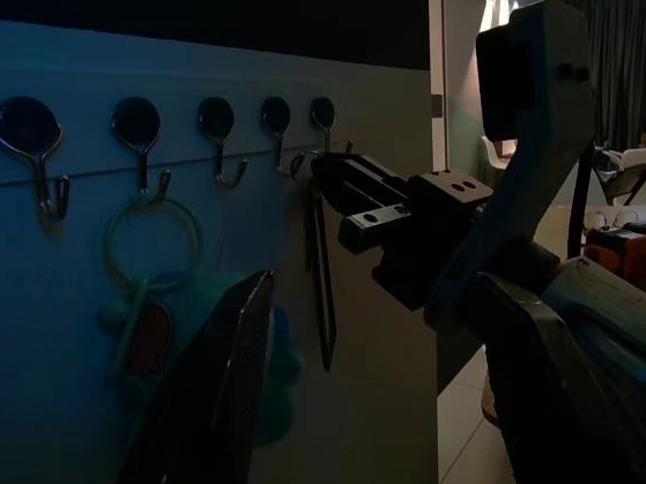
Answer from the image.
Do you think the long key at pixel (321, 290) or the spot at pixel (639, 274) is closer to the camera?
long key at pixel (321, 290)
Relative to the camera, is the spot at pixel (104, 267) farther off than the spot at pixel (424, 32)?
no
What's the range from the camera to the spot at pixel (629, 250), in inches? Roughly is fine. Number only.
30
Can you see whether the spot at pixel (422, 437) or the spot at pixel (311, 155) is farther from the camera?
spot at pixel (422, 437)
